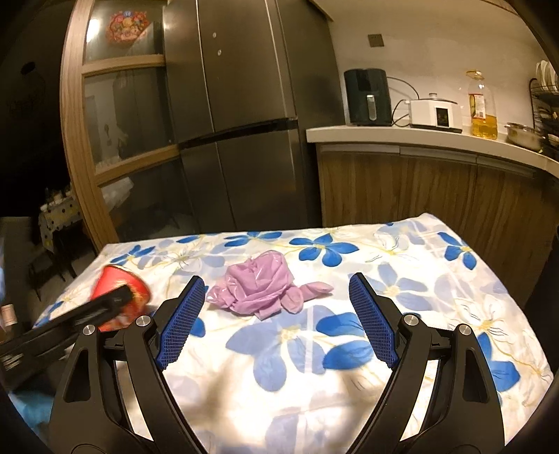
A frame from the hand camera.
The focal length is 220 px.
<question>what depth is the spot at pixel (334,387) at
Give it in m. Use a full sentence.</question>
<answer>The distance between the lens and the spot at pixel (334,387) is 0.117 m.</answer>
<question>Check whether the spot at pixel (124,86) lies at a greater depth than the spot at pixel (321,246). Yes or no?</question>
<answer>yes</answer>
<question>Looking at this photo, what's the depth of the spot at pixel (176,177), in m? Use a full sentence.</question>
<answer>The camera's distance to the spot at pixel (176,177) comes out to 1.170 m.</answer>
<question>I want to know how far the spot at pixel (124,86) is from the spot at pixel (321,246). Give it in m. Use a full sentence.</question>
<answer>distance from the spot at pixel (124,86) to the spot at pixel (321,246) is roughly 1.261 m</answer>
